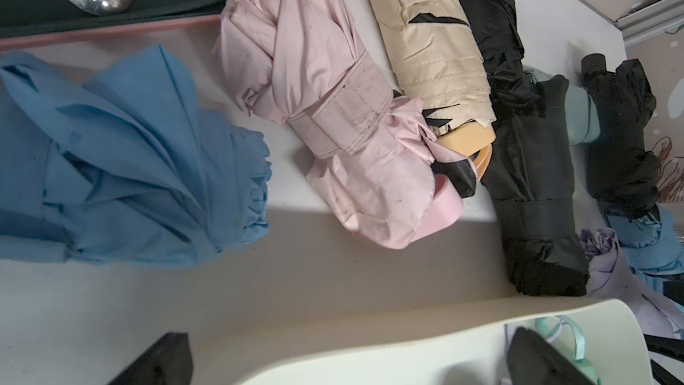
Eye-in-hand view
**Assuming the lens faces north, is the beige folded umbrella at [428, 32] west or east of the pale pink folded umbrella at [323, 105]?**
east

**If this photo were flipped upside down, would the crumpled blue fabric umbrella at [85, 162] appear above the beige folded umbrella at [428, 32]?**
yes

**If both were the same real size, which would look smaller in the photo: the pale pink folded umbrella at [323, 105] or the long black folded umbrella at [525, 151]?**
the long black folded umbrella

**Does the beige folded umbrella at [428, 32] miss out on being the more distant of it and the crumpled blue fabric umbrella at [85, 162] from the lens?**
no

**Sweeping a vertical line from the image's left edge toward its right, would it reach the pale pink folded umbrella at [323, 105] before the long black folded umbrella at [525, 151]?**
yes

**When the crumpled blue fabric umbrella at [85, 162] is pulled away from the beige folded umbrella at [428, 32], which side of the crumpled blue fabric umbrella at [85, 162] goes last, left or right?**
right

